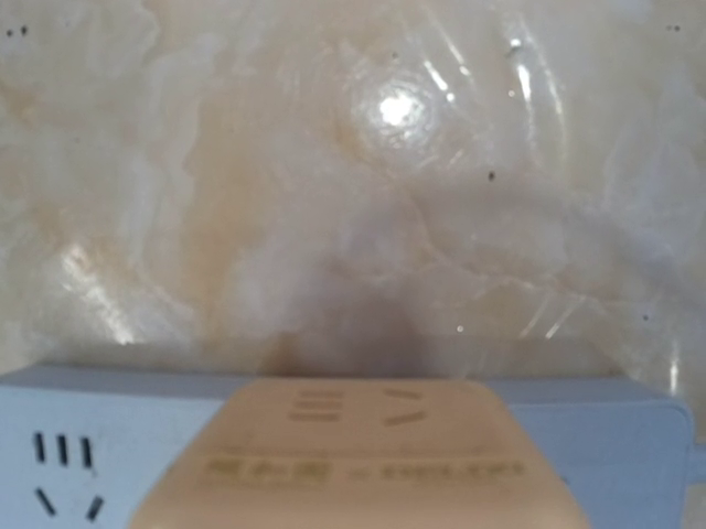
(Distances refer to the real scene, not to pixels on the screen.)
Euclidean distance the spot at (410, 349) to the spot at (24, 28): 14.0 centimetres.
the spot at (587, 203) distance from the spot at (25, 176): 15.0 centimetres.
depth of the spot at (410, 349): 14.0 centimetres.
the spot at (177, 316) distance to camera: 14.3 centimetres.
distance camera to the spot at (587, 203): 13.5 centimetres.
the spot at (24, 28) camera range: 14.0 centimetres.
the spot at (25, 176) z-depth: 14.3 centimetres.
